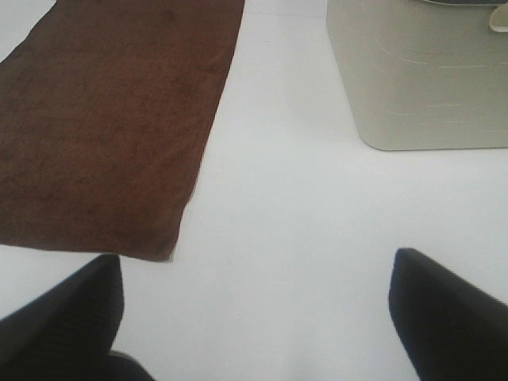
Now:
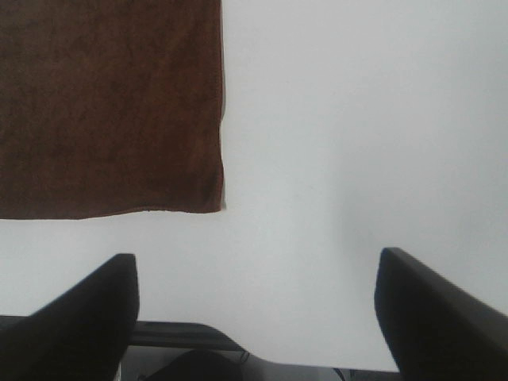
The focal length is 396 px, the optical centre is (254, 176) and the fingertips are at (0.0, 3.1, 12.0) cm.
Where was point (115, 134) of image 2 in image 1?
[102, 196]
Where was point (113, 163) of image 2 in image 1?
[91, 215]
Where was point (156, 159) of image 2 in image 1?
[129, 218]
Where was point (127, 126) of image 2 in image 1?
[114, 193]
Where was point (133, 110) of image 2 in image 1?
[123, 185]
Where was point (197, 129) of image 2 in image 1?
[167, 205]
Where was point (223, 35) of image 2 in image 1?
[203, 157]
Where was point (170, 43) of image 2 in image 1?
[166, 152]
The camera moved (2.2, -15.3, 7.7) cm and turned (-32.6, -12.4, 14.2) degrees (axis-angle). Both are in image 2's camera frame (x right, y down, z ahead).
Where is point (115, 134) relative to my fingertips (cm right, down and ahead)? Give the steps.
In image 1: (102, 196)
Lens distortion: small
Without the rotation = (102, 196) rotated by (32.6, 12.4, -14.2) degrees = (164, -11)
Disparity in y = -11 - 134 = -145 px
Pixels from centre = -11 - 176 = -187 px
Depth = (focal length * move down - pixels from centre * move ahead) / disparity = (396 * (-15.3) - (-187) * 7.7) / (-145) = (-6058.8 - (-1439.9)) / (-145) = -4618.9 / (-145) = 31.9 cm
Right of the camera = (x - centre x) * depth / focal length = (115 - 254) * 31.9 / 396 = -11.2 cm
Down from the camera = (y - centre y) * depth / focal length = (134 - 176) * 31.9 / 396 = -3.4 cm
Offset = (right, down, depth) - fingertips = (-11.2, -3.4, 31.9) - (0.0, 3.1, 12.0) = (-11.2, -6.5, 19.9) cm
Would the fingertips close on that exact spot? no
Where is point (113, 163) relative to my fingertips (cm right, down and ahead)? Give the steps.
In image 1: (91, 215)
Lens distortion: small
Without the rotation = (91, 215) rotated by (32.6, 12.4, -14.2) degrees = (162, 13)
Disparity in y = 13 - 163 = -150 px
Pixels from centre = 13 - 176 = -163 px
Depth = (focal length * move down - pixels from centre * move ahead) / disparity = (396 * (-15.3) - (-163) * 7.7) / (-150) = (-6058.8 - (-1255.1)) / (-150) = -4803.7 / (-150) = 32.0 cm
Right of the camera = (x - centre x) * depth / focal length = (113 - 254) * 32.0 / 396 = -11.4 cm
Down from the camera = (y - centre y) * depth / focal length = (163 - 176) * 32.0 / 396 = -1.1 cm
Offset = (right, down, depth) - fingertips = (-11.4, -1.1, 32.0) - (0.0, 3.1, 12.0) = (-11.4, -4.2, 20.0) cm
Would the fingertips close on that exact spot? no
